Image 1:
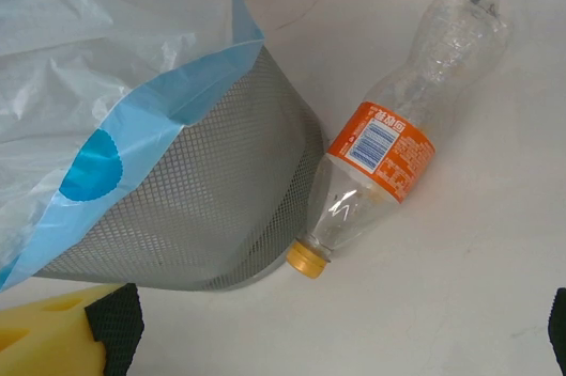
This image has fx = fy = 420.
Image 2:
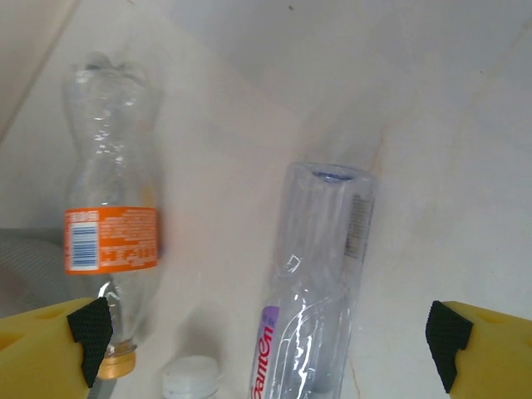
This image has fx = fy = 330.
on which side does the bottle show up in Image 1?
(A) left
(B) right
(B) right
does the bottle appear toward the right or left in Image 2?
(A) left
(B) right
(A) left
